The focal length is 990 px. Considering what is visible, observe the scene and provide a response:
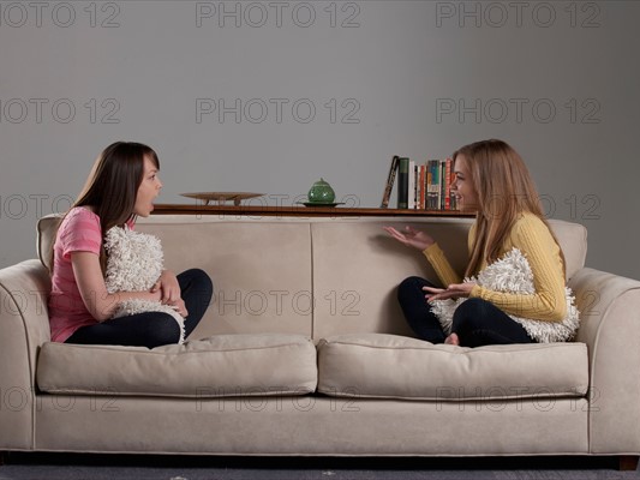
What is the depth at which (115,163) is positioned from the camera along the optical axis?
293 cm

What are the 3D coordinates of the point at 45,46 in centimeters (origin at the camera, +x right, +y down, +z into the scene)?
(-146, -103, 522)

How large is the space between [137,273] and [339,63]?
8.42 ft

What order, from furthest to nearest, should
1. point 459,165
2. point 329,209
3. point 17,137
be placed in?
1. point 17,137
2. point 329,209
3. point 459,165

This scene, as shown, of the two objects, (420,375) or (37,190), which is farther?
(37,190)

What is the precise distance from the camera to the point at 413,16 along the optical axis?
5.19 m

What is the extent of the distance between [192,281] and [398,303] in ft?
2.21

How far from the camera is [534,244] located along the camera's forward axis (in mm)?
2920

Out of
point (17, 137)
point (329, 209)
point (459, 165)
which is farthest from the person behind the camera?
point (17, 137)

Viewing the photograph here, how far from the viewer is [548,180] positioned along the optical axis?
521 cm

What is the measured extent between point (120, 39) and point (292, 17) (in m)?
0.91

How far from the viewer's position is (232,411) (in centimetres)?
268

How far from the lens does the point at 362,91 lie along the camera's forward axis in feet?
17.1

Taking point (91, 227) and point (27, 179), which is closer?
point (91, 227)

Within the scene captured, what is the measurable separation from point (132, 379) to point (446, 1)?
10.6ft

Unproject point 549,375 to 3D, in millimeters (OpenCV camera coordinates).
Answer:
(625, 368, 2692)

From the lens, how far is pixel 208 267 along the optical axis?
3238 mm

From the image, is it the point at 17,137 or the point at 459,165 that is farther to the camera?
the point at 17,137

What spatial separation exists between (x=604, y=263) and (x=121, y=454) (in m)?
3.22

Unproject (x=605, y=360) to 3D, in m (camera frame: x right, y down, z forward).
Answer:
(0.80, 0.34, 2.75)

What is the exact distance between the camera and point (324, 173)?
522 cm

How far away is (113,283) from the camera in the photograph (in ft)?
9.53

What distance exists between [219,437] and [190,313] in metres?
0.51
